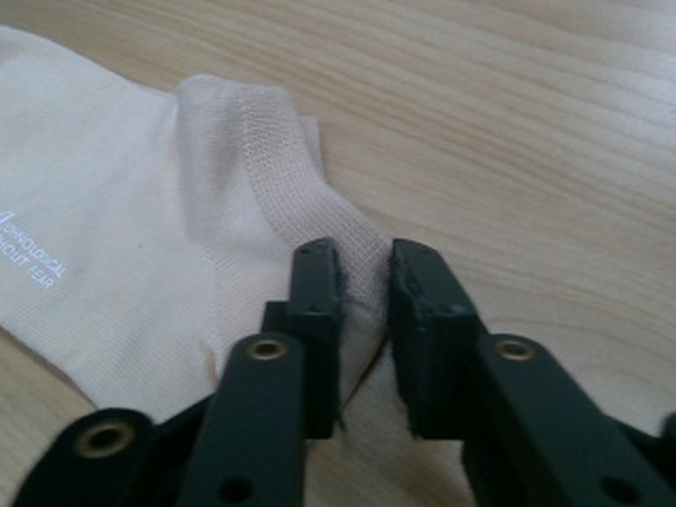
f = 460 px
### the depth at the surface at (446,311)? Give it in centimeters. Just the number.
7.2

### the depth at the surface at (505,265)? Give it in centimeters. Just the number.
11.7

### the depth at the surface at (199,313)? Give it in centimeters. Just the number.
9.6

